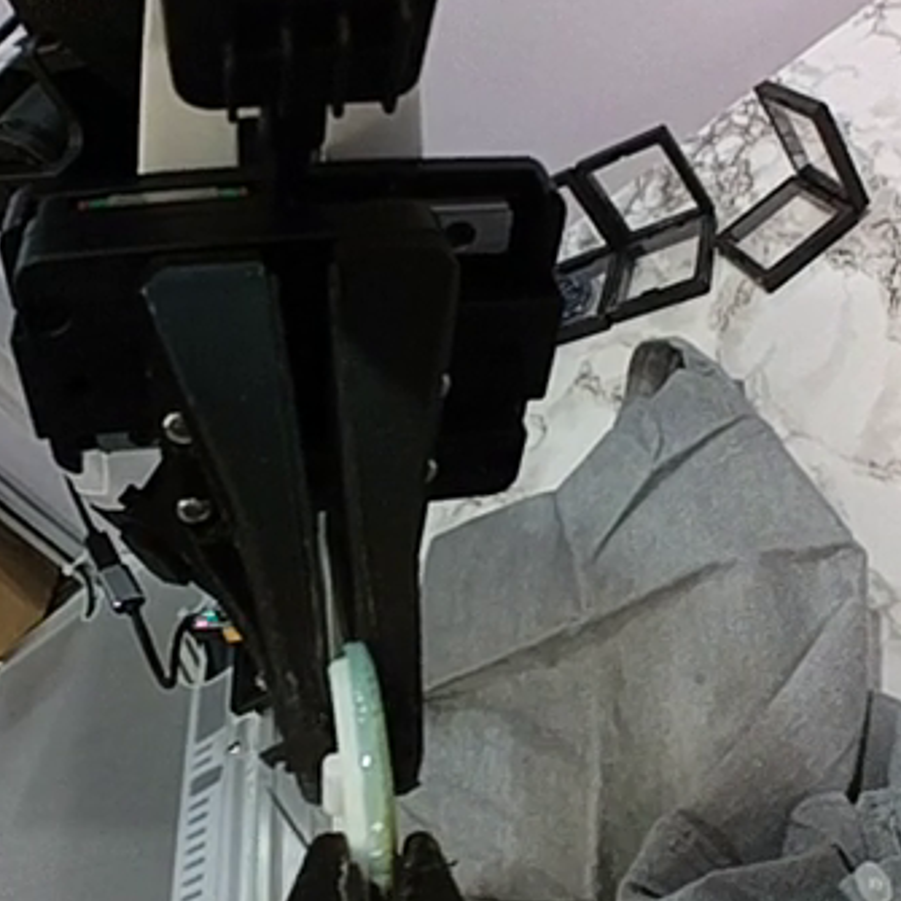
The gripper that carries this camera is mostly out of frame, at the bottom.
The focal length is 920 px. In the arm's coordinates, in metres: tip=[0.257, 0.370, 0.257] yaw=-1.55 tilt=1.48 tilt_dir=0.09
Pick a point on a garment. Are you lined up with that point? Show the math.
Garment: pixel (606, 797)
Where the gripper would land if lowered straight down: (373, 871)
Error right in the image ≈ -0.053 m (measured parallel to the ground, though from here the point appears right of the landing spot)
Error up in the image ≈ 0.134 m
Image right, in the arm's axes = (cos(yaw), sin(yaw)) = (cos(-1.55), sin(-1.55)) = (0.021, -1.000)
Image up, in the arm's axes = (-sin(yaw), cos(yaw)) = (1.000, 0.021)
Move = error right × image right + error up × image up = -0.053 × (0.021, -1.000) + 0.134 × (1.000, 0.021) = (0.133, 0.056) m
New position = tip + move = (0.257, 0.370) + (0.133, 0.056) = (0.390, 0.426) m
Distance to move = √(0.133² + 0.056²) = 0.144 m
Lined up (within 0.02 m)? 0.144 ≥ 0.02, so no
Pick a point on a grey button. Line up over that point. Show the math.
Grey button: pixel (875, 883)
Where the gripper would land if lowered straight down: (373, 871)
Error right in the image ≈ 0.033 m
Error up in the image ≈ 0.032 m
Image right, in the arm's axes = (cos(yaw), sin(yaw)) = (cos(-1.55), sin(-1.55)) = (0.021, -1.000)
Image up, in the arm's axes = (-sin(yaw), cos(yaw)) = (1.000, 0.021)
Move = error right × image right + error up × image up = 0.033 × (0.021, -1.000) + 0.032 × (1.000, 0.021) = (0.033, -0.032) m
New position = tip + move = (0.257, 0.370) + (0.033, -0.032) = (0.290, 0.338) m
Distance to move = √(0.033² + (-0.032)²) = 0.046 m
Lined up already (within 0.02 m)? 0.046 ≥ 0.02, so no
